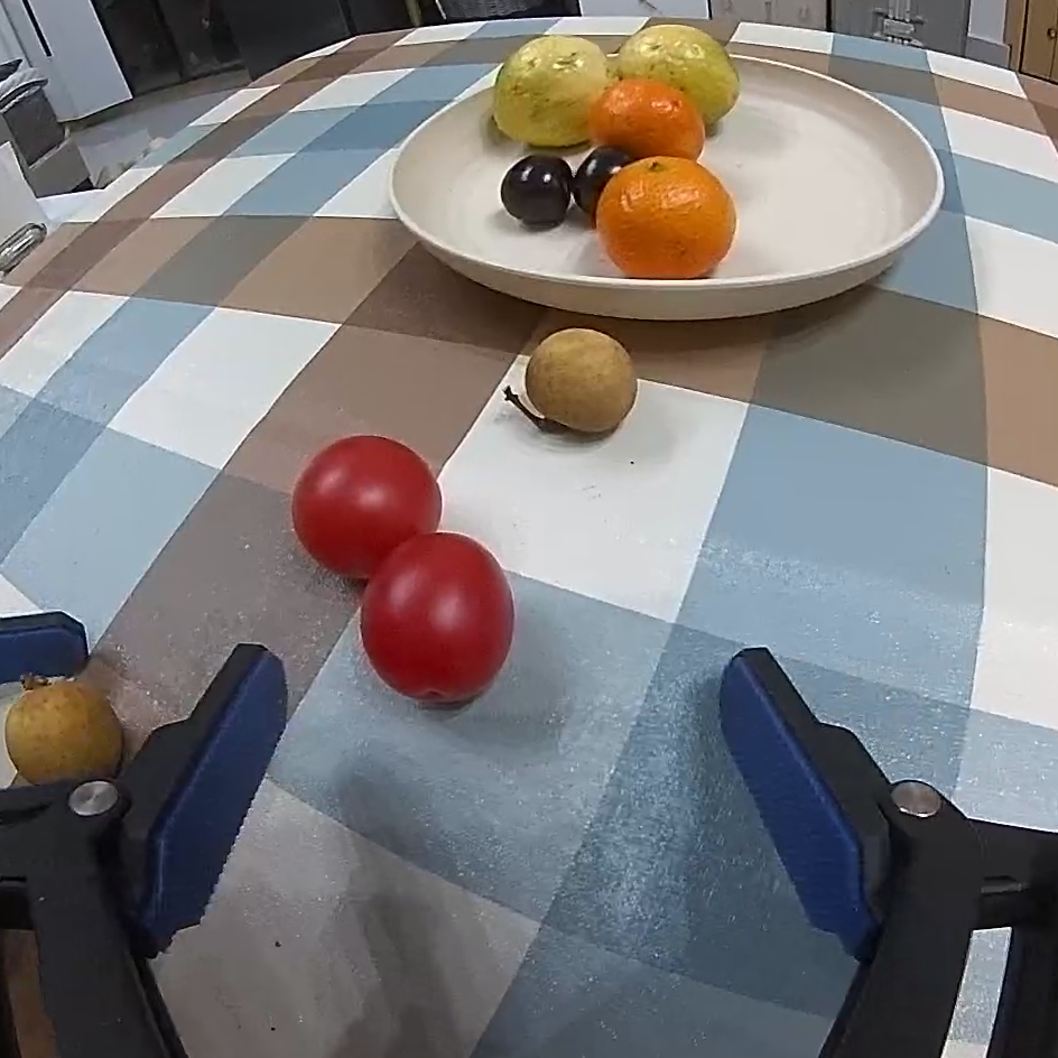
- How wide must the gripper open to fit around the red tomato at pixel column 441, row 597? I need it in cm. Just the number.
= 2.7
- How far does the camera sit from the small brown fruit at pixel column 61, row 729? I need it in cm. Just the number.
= 11.6
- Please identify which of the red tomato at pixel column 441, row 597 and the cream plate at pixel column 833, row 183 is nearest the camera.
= red tomato
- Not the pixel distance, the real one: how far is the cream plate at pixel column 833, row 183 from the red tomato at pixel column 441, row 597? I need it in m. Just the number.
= 0.214
